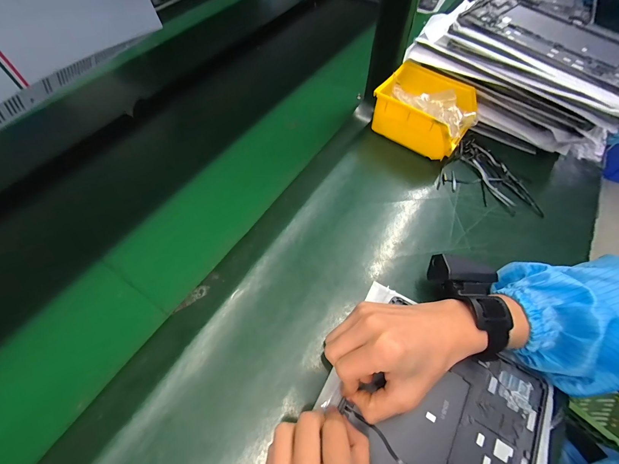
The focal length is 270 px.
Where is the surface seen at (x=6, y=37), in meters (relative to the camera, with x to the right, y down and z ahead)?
(-0.410, -0.262, 0.370)

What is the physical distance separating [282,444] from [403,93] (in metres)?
0.46

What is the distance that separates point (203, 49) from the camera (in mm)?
912

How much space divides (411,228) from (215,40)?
96.0 cm

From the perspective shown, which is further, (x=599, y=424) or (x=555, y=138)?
(x=599, y=424)

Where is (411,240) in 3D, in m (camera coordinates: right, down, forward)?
(0.136, 0.011, 0.365)

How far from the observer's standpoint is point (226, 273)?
331 millimetres

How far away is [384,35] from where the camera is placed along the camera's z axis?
397mm

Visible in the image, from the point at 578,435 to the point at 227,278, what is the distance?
19.12 inches

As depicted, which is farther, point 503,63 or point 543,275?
point 503,63

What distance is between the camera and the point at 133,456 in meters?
0.25

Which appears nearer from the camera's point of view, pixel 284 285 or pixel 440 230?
pixel 284 285

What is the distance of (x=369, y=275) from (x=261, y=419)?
0.618 ft

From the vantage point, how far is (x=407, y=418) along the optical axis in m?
0.26

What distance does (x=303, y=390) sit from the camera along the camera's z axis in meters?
0.28

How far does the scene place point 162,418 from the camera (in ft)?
0.85

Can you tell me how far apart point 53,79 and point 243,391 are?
450 millimetres

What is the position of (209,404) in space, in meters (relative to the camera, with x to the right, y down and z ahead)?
(-0.097, 0.168, 0.267)

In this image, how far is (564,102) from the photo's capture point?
1.188ft

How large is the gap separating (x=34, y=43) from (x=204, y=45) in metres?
0.62

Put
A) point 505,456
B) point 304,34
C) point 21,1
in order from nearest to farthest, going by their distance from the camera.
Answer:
point 505,456
point 21,1
point 304,34

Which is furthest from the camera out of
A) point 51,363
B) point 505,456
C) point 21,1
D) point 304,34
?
point 304,34

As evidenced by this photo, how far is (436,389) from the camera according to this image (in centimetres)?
27.4
